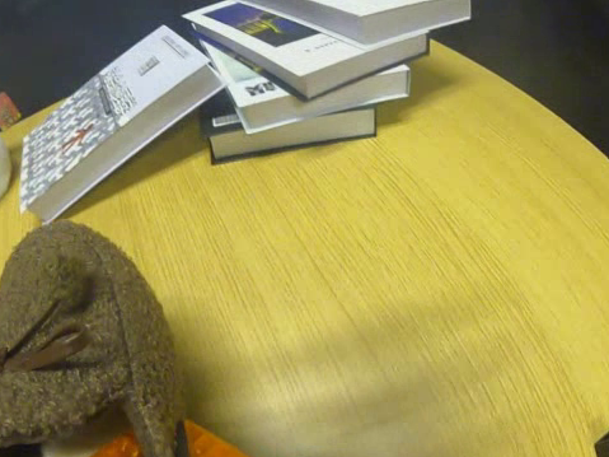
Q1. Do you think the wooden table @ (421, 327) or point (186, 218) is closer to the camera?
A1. wooden table @ (421, 327)

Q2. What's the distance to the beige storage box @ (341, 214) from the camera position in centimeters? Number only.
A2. No beige storage box visible

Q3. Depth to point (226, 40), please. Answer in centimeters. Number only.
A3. 39.7

